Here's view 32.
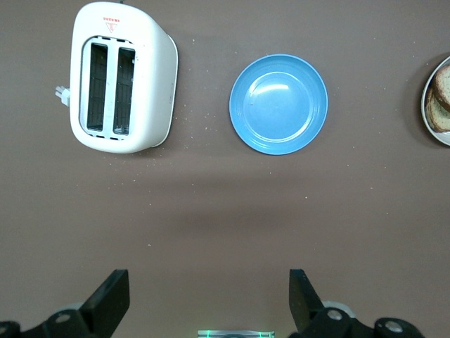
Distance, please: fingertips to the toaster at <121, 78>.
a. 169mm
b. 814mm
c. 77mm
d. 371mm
d
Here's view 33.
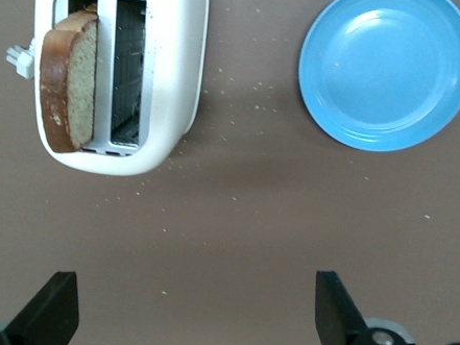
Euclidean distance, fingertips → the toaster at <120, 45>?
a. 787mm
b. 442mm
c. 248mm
c
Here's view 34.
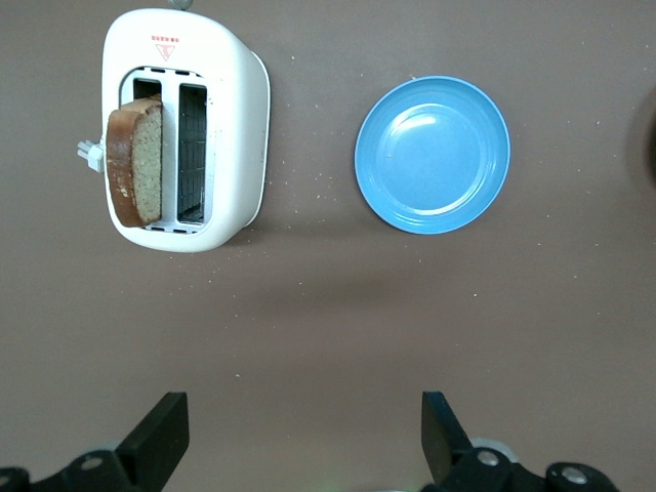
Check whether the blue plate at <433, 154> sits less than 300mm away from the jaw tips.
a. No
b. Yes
a
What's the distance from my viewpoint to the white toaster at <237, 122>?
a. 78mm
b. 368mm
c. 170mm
b
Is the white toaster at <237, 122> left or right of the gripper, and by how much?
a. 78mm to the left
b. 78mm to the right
a
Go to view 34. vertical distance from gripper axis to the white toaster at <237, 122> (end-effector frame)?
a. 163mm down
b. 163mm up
b
